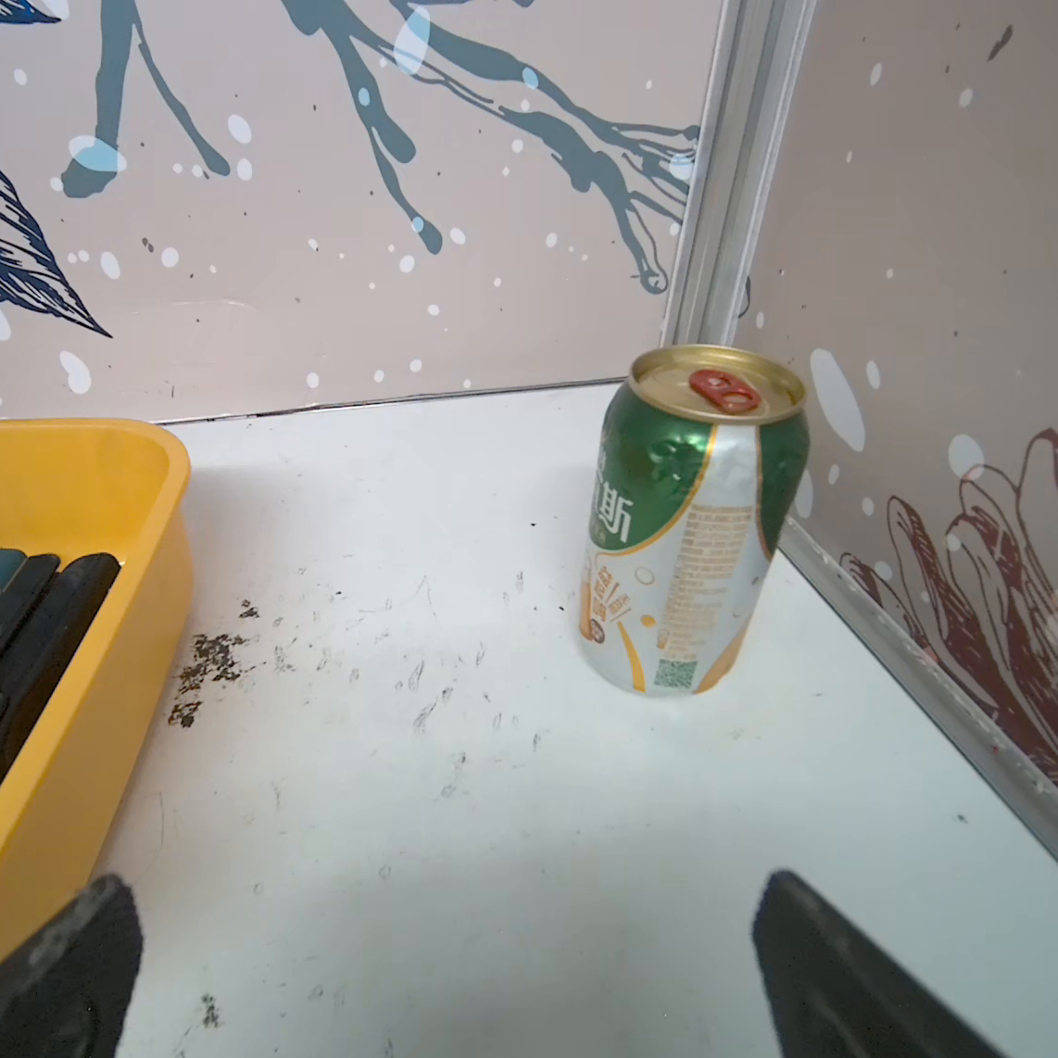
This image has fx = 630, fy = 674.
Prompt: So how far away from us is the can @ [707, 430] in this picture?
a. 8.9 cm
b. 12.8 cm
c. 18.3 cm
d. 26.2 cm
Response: c

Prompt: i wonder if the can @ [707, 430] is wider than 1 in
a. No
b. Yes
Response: b

